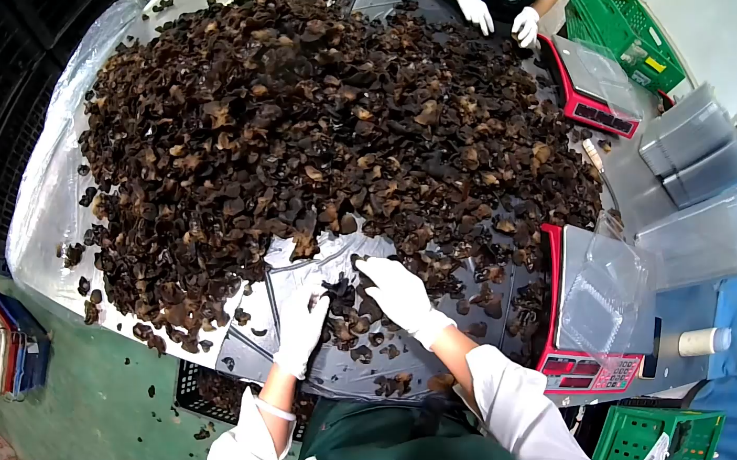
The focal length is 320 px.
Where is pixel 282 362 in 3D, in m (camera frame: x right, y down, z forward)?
(-0.123, 0.190, 0.427)

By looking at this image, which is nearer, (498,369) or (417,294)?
(498,369)

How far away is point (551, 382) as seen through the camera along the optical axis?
0.48 m

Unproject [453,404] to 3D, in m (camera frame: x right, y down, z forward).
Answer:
(0.150, 0.302, 0.488)

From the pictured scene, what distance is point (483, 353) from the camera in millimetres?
385

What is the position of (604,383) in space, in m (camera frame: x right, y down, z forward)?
(0.493, 0.314, 0.481)

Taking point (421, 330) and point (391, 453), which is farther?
point (421, 330)

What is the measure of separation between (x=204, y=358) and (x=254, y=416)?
0.18 m

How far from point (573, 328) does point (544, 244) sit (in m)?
0.19

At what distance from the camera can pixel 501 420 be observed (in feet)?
1.04

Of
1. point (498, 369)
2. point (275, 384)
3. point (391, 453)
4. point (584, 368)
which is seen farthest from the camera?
point (584, 368)

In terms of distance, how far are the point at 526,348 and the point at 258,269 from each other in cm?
51.2

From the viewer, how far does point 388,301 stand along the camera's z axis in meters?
0.48

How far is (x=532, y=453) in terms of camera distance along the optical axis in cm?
24.4

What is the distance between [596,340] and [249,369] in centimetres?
61.3

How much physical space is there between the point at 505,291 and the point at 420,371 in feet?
0.72

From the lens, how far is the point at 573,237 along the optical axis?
0.50 m

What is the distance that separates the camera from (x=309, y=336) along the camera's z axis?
1.494 ft

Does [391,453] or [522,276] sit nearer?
[391,453]

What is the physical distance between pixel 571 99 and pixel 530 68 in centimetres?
19.0

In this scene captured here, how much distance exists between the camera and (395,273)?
0.50 meters

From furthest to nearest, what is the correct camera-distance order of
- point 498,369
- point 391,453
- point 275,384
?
point 275,384 → point 498,369 → point 391,453

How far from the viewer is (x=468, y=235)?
576 mm
